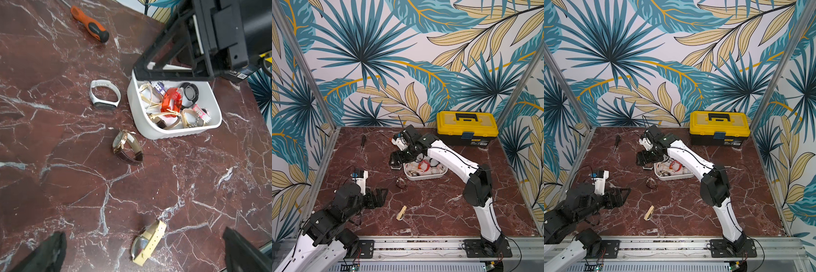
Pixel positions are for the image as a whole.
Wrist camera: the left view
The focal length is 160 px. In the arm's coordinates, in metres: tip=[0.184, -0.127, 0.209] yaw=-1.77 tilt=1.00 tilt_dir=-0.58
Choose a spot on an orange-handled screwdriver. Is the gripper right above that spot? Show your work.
Orange-handled screwdriver: pixel (90, 24)
Where the gripper would land: (80, 228)
Offset right in the picture ≈ -0.041 m, after correcting for the viewing angle (in raw pixels, the point is right of the landing spot)
Offset up in the picture ≈ 0.402 m
Picture right, in the arm's axes = (cos(yaw), sin(yaw)) = (cos(-1.77), sin(-1.77)) = (-0.198, -0.980)
Picture up, in the arm's axes = (-sin(yaw), cos(yaw)) = (0.980, -0.198)
Move = offset right × picture right + offset up × picture up = -0.041 × (-0.198, -0.980) + 0.402 × (0.980, -0.198) = (0.402, -0.039) m
Goal = tip + move = (0.184, -0.127) + (0.402, -0.039) = (0.586, -0.166) m
Distance to move = √(0.402² + (-0.039)²) = 0.404 m
Lined up (within 0.02 m)? 0.404 ≥ 0.02, so no
